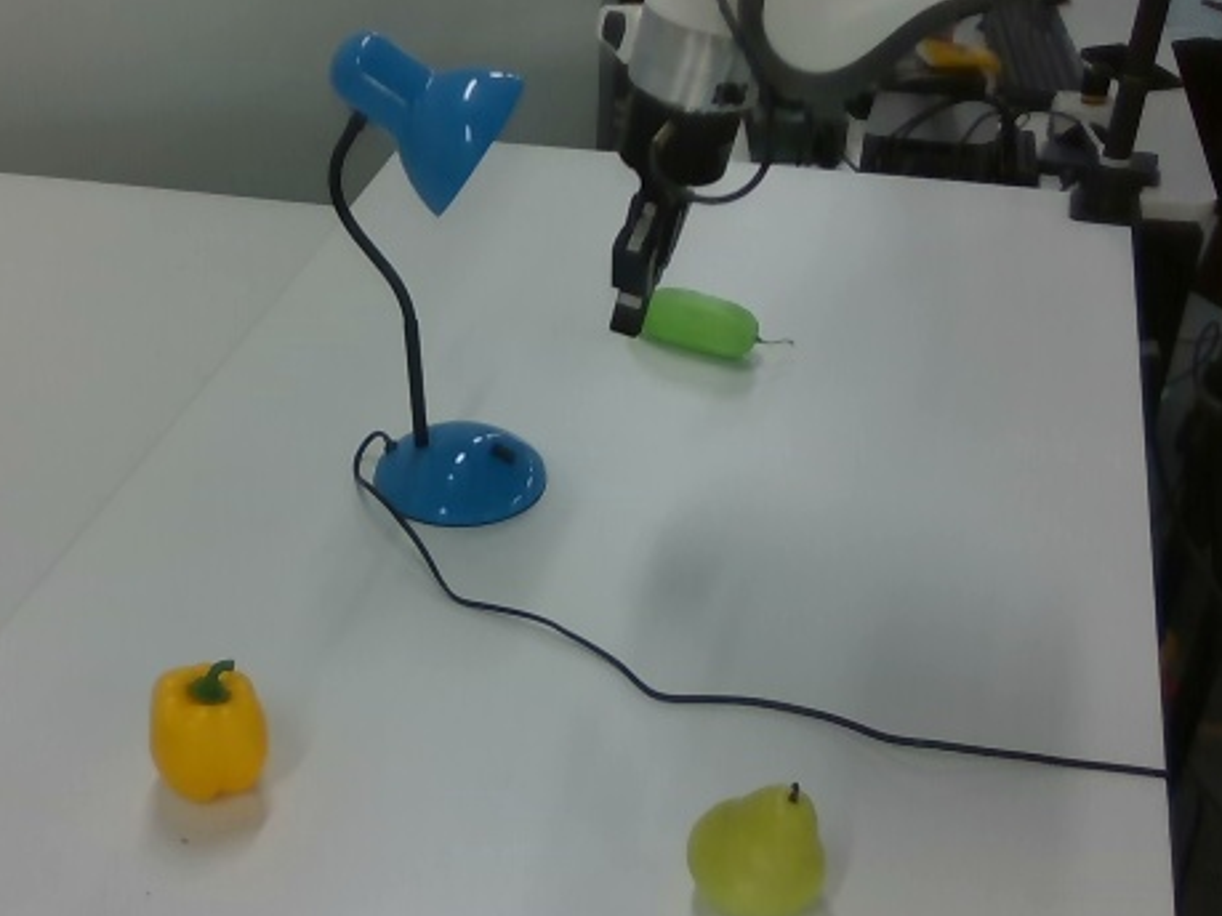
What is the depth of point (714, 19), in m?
1.009
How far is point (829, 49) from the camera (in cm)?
90.1
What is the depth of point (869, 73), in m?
0.913
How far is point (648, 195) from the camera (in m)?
1.089
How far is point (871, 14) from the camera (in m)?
0.887
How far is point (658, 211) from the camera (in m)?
1.089
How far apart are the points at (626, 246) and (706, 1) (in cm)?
16.3
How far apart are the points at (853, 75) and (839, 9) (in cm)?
4.1
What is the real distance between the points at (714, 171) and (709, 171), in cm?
0.5
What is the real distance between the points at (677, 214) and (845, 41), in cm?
22.5
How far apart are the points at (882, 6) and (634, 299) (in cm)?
31.6
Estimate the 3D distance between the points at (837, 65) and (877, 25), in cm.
2.9
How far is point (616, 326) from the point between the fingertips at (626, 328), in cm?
1.4
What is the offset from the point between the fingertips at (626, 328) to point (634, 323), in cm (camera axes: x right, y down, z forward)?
0.3, -0.1, -2.0
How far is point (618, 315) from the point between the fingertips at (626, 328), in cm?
2.1
